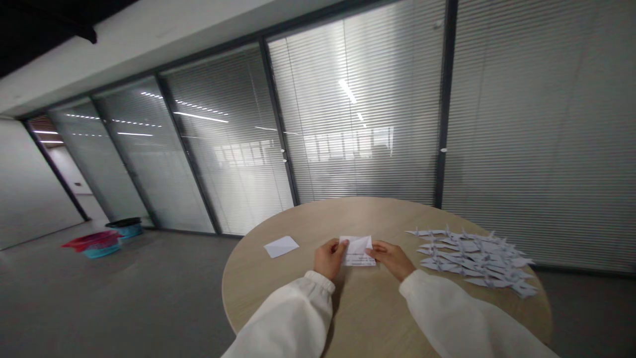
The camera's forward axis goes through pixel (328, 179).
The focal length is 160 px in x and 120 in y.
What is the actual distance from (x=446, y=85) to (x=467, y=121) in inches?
11.64

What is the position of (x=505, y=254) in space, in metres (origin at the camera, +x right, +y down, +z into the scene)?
(0.444, 0.251, 0.399)

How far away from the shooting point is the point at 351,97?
1.081m

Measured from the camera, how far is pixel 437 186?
1.066 m

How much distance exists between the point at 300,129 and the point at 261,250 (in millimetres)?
1106

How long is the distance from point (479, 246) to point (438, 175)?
740 millimetres

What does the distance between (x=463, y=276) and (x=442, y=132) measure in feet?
3.268

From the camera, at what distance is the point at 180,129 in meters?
1.595

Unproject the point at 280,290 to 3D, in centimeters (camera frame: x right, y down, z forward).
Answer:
(-8.9, 27.1, 29.1)

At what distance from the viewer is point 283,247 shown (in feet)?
1.680

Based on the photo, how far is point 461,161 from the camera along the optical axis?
3.270 ft

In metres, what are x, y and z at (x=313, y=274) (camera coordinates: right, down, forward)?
(-0.032, 0.253, 0.318)

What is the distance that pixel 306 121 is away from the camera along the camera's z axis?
3.860 feet

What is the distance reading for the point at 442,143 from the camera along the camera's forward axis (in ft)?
3.243

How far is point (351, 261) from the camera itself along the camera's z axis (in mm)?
376

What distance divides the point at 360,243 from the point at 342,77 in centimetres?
127.3

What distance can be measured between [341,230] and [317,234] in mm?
93

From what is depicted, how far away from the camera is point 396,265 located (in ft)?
1.073
